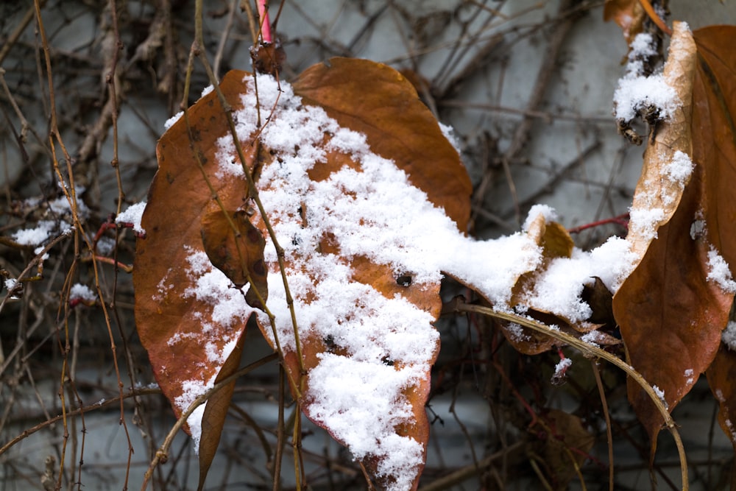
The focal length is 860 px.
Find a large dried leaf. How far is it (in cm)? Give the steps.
Position in the image: (186, 270)
Edge pixels: (198, 447), (201, 99)
Apparent size = sqrt((201 - 198)^2 + (447 - 99)^2) = 348 px
Physical size: about 8.8 cm
Distance from the camera = focal length * physical size / apparent size = 860 * 8.8 / 348 = 21.7 cm
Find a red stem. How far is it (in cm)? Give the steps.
Position in the image: (602, 222)
Edge pixels: (567, 230), (628, 218)
Apparent size = sqrt((628 - 567)^2 + (230 - 218)^2) = 62 px
Physical size: about 1.8 cm
Distance from the camera = focal length * physical size / apparent size = 860 * 1.8 / 62 = 25.0 cm
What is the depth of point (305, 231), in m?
0.221
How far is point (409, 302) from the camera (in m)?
0.215
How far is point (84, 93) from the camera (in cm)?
31.3
